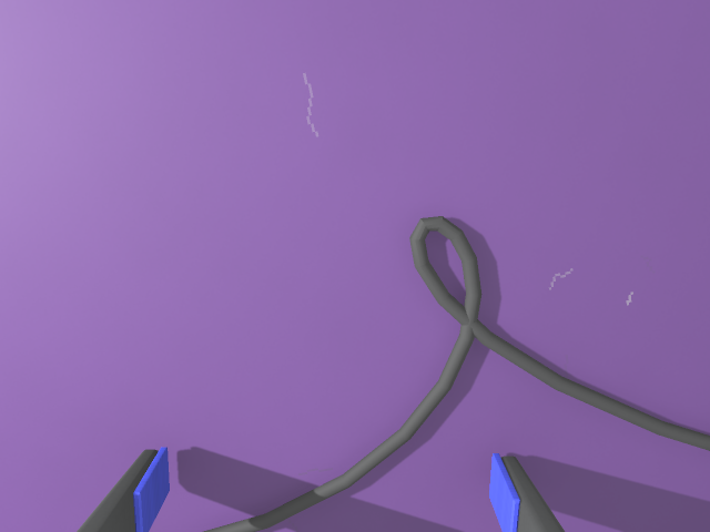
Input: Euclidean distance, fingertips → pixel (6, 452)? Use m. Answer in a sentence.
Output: Pixel (6, 452) sits 0.094 m from the gripper's fingertips.
